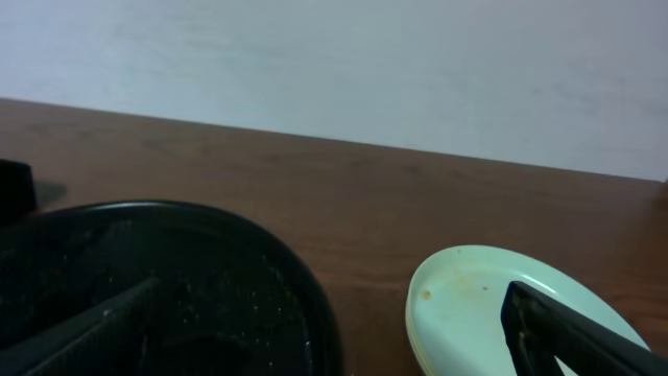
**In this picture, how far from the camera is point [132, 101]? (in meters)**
0.606 m

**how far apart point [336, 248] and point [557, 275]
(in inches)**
8.5 in

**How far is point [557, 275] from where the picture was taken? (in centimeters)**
31.9 cm

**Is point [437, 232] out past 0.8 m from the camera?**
no

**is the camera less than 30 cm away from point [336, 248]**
no

